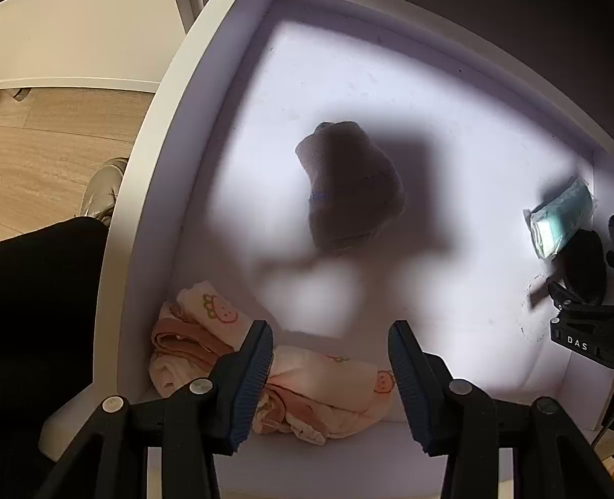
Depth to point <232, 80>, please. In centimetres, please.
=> 20.7
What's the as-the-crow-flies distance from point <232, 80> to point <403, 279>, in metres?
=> 0.203
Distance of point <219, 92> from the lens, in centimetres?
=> 19.3
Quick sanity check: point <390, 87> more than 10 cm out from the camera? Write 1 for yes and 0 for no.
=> 1
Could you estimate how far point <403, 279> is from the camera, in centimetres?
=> 22.5
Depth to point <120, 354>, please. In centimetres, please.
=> 14.8
